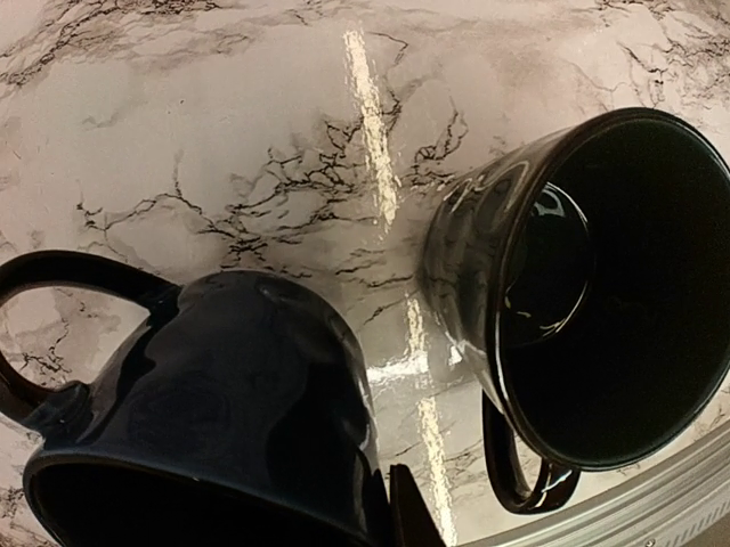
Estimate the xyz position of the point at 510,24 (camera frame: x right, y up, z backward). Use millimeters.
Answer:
(61, 113, -136)

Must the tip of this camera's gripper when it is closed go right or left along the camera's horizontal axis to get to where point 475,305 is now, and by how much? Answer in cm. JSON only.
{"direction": "right", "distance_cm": 2.0}

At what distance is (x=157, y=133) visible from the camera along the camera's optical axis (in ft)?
0.442

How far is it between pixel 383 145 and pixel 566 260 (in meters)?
0.089

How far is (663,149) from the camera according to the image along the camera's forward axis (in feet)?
0.249

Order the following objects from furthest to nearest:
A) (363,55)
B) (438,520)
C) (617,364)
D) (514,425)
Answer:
(438,520) > (363,55) > (617,364) > (514,425)

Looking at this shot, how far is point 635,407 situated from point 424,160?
0.116 m

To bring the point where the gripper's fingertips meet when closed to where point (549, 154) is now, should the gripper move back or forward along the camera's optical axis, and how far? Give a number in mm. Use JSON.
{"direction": "back", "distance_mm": 27}

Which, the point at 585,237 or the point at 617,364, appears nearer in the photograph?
the point at 617,364

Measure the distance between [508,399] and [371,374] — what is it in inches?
3.60

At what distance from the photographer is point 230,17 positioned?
0.128 meters

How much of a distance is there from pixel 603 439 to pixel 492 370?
0.156 feet

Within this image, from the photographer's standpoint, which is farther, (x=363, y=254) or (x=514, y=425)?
(x=363, y=254)

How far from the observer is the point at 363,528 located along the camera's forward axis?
0.064m

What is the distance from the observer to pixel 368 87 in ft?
0.454

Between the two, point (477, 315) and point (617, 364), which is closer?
point (477, 315)

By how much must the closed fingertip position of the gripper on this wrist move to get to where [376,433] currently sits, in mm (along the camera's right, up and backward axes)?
(1, -15, -71)

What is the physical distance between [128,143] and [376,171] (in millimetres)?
107

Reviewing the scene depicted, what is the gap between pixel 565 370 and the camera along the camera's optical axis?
12.7 centimetres

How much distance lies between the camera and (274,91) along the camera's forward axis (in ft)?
0.446

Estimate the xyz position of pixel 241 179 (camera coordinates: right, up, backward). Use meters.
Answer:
(-0.051, 0.040, -0.141)

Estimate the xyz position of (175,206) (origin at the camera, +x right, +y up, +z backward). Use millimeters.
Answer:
(-80, 30, -141)

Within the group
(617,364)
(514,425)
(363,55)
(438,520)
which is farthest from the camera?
(438,520)

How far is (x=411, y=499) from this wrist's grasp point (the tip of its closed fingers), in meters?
0.022

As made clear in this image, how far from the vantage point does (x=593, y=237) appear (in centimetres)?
14.4

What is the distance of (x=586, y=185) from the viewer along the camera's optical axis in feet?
0.428

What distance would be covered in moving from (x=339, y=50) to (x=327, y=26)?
0.012 metres
